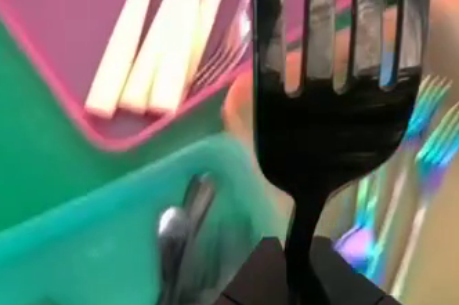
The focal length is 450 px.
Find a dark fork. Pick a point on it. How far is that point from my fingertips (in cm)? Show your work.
Where the fingertips would meet: pixel (293, 259), depth ≈ 10.9 cm
Dark fork: pixel (329, 126), depth ≈ 8.0 cm
Ahead = object depth - fingertip depth = 8.0 - 10.9 = -2.9 cm
Right of the fingertips ≈ 0.4 cm
Down from the fingertips ≈ -2.9 cm
Total distance = sqrt(ahead^2 + right^2 + down^2) = sqrt((-2.9)^2 + 0.4^2 + (-2.9)^2) = 4.1 cm
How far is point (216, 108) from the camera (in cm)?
30.9
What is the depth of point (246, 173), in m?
0.304
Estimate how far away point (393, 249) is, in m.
0.324
